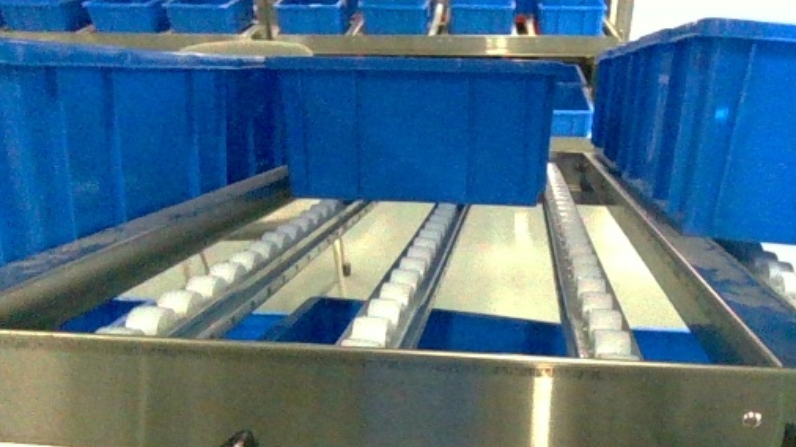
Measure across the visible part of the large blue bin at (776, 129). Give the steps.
Real size ≈ 17.1 cm
Edges: (769, 239), (783, 25)
Size in the image = √((783 − 769)² + (239 − 25)²) = 214 px
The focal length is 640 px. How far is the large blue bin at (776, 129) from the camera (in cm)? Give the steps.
Depth = focal length × real size ÷ size in the image = 640 × 17.1 ÷ 214 = 51.1 cm
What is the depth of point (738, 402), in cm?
30.1
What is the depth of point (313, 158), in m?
0.78
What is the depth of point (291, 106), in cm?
76.2
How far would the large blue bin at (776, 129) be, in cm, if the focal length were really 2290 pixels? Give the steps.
Depth = focal length × real size ÷ size in the image = 2290 × 17.1 ÷ 214 = 183.0 cm
